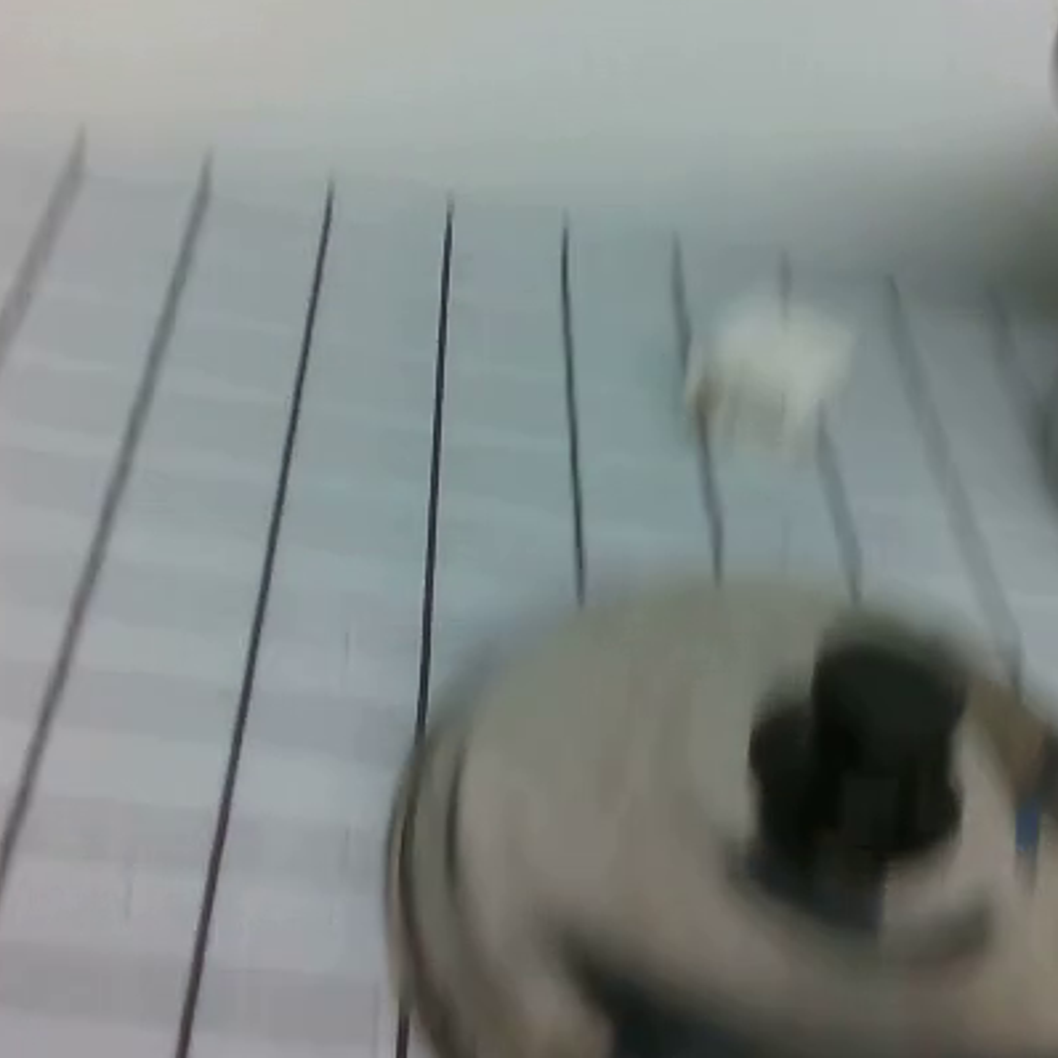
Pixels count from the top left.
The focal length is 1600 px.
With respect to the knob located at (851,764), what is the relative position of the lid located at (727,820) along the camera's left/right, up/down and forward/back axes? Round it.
left by 3cm, down by 2cm, forward by 2cm
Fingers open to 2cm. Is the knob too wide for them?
yes
